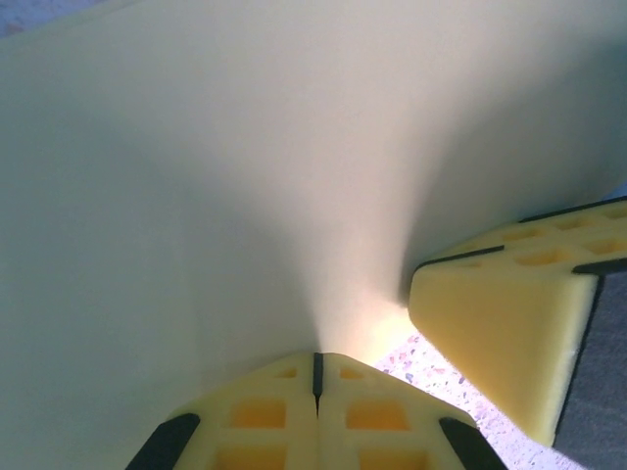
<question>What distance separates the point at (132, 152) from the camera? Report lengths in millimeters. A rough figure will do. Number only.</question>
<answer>65</answer>
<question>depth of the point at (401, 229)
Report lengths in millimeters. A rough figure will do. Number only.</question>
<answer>95</answer>
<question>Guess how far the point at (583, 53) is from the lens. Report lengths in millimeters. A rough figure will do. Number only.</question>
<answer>107</answer>
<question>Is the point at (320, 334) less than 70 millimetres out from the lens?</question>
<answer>No</answer>
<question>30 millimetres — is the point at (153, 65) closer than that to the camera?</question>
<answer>No</answer>
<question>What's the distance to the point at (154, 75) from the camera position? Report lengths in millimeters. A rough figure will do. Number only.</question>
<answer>63</answer>
